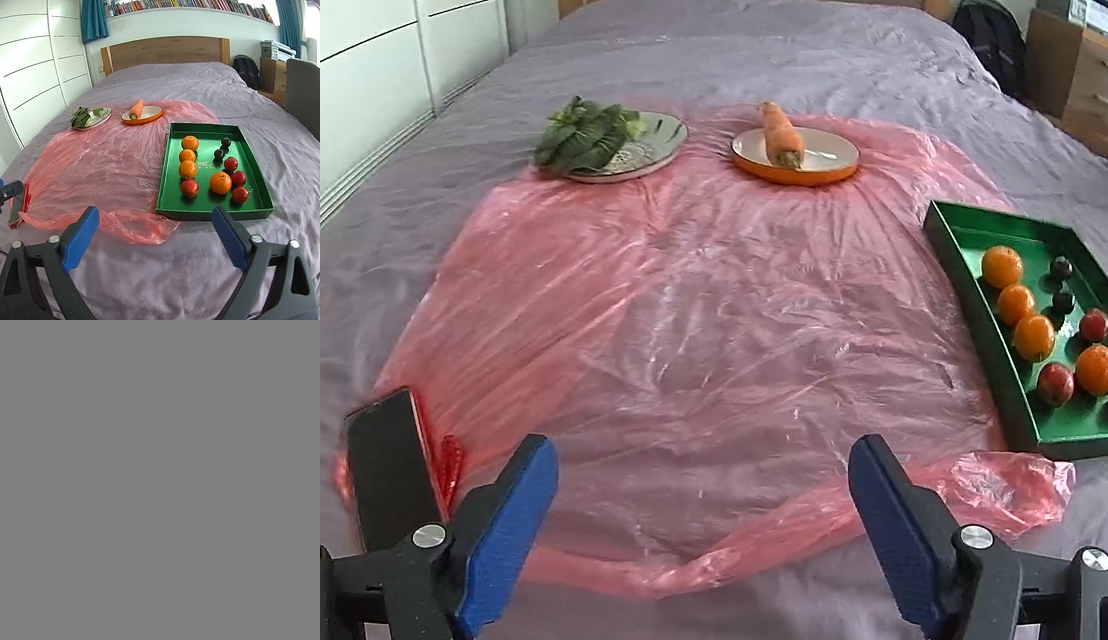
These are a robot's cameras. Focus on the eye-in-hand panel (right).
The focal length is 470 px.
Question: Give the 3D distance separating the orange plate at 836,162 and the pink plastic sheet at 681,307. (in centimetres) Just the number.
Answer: 33.0

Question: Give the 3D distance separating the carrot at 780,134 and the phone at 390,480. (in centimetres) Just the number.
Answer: 54.4

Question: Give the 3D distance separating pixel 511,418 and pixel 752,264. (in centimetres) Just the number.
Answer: 23.8

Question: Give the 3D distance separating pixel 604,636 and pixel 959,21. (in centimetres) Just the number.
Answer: 209.7

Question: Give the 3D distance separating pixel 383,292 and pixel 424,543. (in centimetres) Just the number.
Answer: 41.8

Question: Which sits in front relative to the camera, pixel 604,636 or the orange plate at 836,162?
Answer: pixel 604,636

